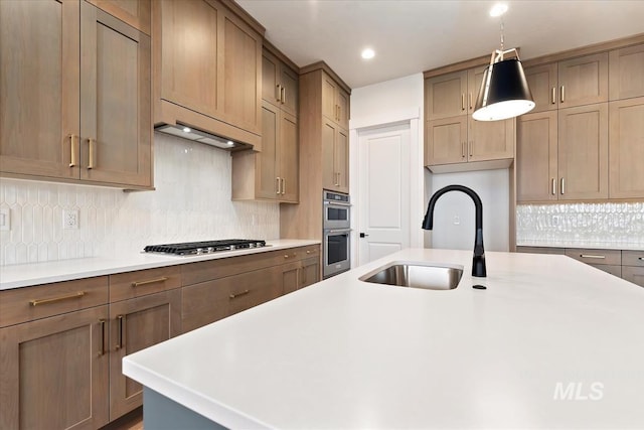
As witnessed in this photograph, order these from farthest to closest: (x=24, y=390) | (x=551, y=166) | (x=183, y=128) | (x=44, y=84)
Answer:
(x=551, y=166) → (x=183, y=128) → (x=44, y=84) → (x=24, y=390)

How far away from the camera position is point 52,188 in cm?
164

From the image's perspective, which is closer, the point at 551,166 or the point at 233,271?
the point at 233,271

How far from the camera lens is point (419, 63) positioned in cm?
325

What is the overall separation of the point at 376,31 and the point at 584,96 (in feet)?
7.14

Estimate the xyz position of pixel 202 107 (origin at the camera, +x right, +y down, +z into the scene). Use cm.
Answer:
(-84, -76, 211)

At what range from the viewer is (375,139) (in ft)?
12.7

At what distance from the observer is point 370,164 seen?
3.90 metres

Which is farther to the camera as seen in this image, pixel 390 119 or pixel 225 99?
pixel 390 119

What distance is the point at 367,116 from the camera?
379 cm

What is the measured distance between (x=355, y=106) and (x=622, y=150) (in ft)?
9.02

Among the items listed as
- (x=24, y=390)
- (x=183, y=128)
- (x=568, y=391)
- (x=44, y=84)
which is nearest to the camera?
(x=568, y=391)

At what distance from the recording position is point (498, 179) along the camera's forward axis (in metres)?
3.48

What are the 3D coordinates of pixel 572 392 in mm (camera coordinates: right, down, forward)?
(341, 242, 408)

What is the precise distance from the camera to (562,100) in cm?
303

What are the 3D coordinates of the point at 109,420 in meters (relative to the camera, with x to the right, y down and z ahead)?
(-1.00, 0.96, 1.41)

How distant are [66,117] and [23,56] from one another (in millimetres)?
274

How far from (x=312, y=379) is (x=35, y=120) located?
1727 mm

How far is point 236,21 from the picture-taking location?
2402mm

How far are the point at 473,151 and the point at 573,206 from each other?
120 cm

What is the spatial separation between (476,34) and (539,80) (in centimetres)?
99

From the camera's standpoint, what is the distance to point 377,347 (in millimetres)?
549

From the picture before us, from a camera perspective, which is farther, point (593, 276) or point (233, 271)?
point (233, 271)
